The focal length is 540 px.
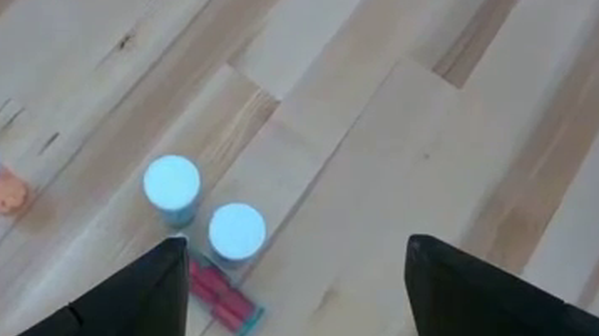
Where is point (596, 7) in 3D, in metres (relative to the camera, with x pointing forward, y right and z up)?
(0.406, 0.211, 0.115)

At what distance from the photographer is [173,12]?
347mm

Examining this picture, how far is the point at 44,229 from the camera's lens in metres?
0.293

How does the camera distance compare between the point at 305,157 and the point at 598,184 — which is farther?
the point at 598,184

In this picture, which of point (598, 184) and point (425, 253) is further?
point (598, 184)

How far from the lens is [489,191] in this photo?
1.142ft

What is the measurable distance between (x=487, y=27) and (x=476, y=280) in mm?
335

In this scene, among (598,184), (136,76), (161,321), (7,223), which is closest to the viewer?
(161,321)

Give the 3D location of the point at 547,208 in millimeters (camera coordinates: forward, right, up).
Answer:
(352, 154, -25)

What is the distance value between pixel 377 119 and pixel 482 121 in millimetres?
70

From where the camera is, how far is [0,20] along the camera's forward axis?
32.4cm

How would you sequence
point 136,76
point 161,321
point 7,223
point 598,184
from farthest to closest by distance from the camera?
point 598,184
point 136,76
point 7,223
point 161,321

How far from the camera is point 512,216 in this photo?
1.135 feet

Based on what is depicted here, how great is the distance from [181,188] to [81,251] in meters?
0.087

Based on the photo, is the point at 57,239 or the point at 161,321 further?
the point at 57,239

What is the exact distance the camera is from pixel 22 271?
11.19 inches

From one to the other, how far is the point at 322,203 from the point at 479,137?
113mm

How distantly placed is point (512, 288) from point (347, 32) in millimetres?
301

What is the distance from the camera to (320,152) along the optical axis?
336 millimetres

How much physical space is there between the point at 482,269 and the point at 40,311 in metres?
0.261

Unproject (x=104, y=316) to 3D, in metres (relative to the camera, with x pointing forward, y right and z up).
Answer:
(0.069, -0.026, -0.020)

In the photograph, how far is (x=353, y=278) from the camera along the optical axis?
317 millimetres

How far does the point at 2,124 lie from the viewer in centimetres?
30.5
